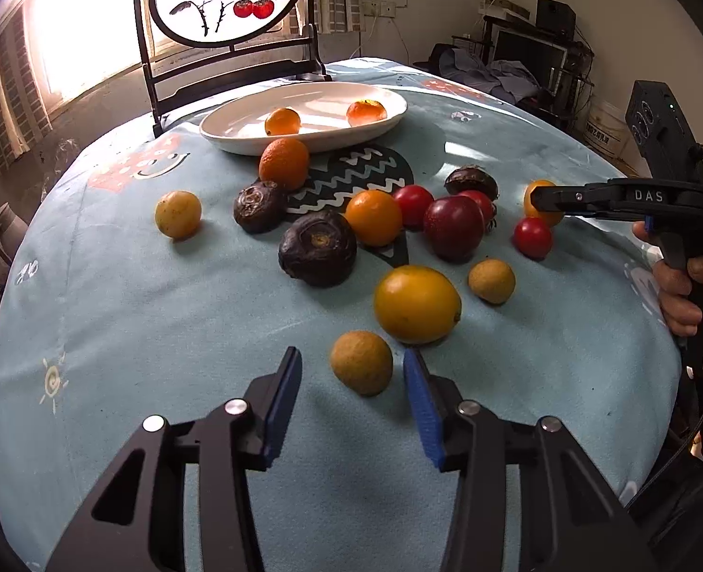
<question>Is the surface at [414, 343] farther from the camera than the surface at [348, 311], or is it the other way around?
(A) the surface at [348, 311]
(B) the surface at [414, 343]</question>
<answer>(A) the surface at [348, 311]</answer>
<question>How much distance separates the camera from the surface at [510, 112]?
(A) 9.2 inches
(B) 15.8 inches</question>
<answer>(B) 15.8 inches</answer>
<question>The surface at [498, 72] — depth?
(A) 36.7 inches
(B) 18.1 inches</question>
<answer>(A) 36.7 inches</answer>
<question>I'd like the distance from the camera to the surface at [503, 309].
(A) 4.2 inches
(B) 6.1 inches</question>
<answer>(B) 6.1 inches</answer>
